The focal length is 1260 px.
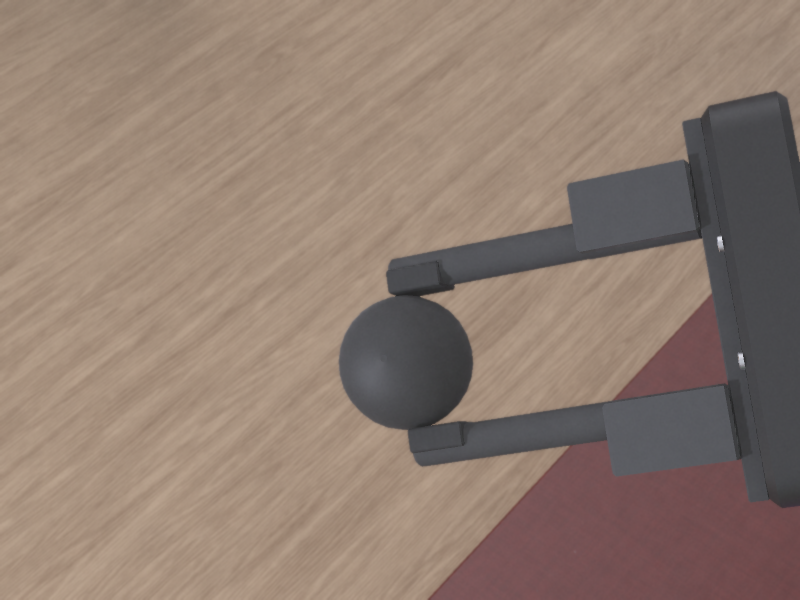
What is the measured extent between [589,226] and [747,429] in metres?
0.075

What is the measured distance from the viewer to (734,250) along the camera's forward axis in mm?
356

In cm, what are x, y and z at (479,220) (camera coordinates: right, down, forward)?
(11.6, -11.6, 184.1)

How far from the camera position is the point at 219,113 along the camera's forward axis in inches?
80.01

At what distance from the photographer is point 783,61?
2066mm

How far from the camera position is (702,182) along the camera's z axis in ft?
1.216

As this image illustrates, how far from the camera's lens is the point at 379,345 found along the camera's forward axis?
38.1 cm

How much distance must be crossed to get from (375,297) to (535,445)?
137.0 cm

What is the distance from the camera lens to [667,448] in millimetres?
363

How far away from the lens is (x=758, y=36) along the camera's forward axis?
6.938 feet

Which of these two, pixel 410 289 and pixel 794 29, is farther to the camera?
pixel 794 29

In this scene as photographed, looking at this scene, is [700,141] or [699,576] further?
[699,576]

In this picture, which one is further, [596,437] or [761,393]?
[596,437]

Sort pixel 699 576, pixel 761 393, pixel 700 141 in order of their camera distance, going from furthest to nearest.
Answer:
1. pixel 699 576
2. pixel 700 141
3. pixel 761 393

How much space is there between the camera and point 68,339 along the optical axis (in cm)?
171.6

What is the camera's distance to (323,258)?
1.801 m

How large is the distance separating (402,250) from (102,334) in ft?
1.431

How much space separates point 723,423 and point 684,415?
0.011 m

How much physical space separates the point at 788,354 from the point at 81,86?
189.6 cm

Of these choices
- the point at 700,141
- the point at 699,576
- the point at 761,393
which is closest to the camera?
the point at 761,393

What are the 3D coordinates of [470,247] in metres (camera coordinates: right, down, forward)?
(0.022, -0.016, 0.391)

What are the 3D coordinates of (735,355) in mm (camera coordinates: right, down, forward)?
(97, 16, 363)
